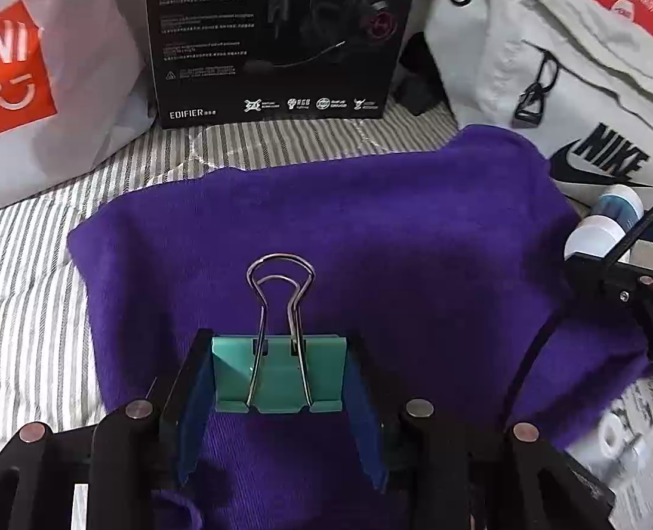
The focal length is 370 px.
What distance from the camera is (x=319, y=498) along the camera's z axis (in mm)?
146

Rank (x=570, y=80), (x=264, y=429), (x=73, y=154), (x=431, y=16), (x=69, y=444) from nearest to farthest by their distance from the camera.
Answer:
(x=69, y=444), (x=264, y=429), (x=73, y=154), (x=570, y=80), (x=431, y=16)

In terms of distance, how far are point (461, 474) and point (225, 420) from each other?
130 millimetres

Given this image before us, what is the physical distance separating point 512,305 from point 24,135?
13.30 inches

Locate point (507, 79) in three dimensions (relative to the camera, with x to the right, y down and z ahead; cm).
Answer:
(16.0, -15.3, 25.7)

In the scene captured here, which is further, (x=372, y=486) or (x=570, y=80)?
(x=570, y=80)

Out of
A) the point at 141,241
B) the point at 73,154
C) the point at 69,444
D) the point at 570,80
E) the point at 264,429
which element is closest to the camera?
the point at 69,444

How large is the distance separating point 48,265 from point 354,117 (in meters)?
0.29

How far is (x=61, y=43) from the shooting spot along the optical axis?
0.13 metres

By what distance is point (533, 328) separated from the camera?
21.8 cm

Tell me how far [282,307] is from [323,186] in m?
0.08

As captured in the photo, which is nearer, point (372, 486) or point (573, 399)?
point (372, 486)

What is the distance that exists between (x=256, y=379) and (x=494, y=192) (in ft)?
0.83

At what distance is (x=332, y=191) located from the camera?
9.14 inches

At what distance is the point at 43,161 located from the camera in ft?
0.62

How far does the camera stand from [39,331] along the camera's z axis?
0.543 feet

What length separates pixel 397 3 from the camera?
237 mm

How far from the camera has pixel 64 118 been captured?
6.93 inches

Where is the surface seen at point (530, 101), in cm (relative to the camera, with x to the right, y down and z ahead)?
(17.8, -13.3, 25.4)

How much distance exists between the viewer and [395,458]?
68 mm

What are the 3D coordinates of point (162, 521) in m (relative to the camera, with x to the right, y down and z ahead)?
(-0.058, 0.100, 0.105)

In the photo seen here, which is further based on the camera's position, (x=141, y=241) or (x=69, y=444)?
(x=141, y=241)
